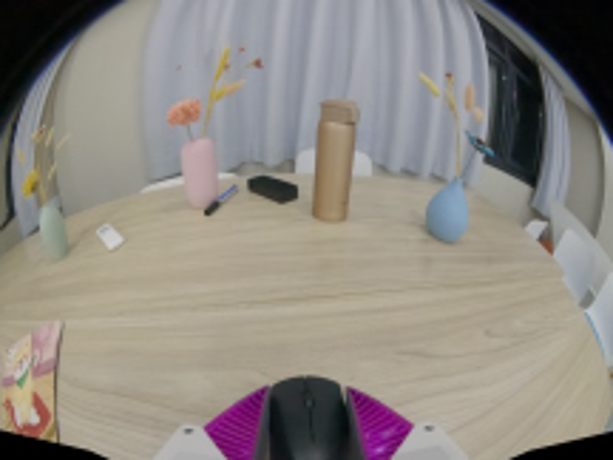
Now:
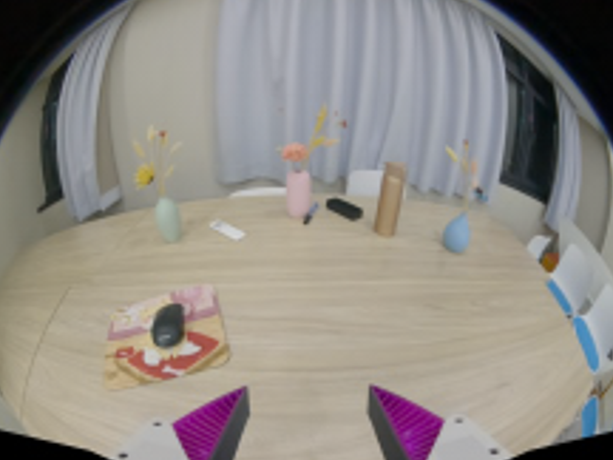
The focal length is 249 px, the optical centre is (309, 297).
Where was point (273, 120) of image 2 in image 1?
[205, 100]
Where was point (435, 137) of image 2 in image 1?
[405, 107]
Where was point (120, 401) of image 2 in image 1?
out of view
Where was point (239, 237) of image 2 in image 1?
[116, 244]
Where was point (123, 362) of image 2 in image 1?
out of view
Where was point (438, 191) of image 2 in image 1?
[412, 172]
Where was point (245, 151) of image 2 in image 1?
[174, 140]
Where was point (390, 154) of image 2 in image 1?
hidden
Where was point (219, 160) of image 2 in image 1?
[146, 154]
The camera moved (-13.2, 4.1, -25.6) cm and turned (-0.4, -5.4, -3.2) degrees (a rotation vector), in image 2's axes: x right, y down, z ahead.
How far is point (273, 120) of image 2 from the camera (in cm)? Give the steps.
Same point in image 1: (205, 100)
Lens distortion: too large to triangulate
Depth by eye ~ 96.5 cm
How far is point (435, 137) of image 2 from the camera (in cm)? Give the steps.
Same point in image 1: (405, 107)
Lens distortion: too large to triangulate
Depth by eye ~ 98.7 cm
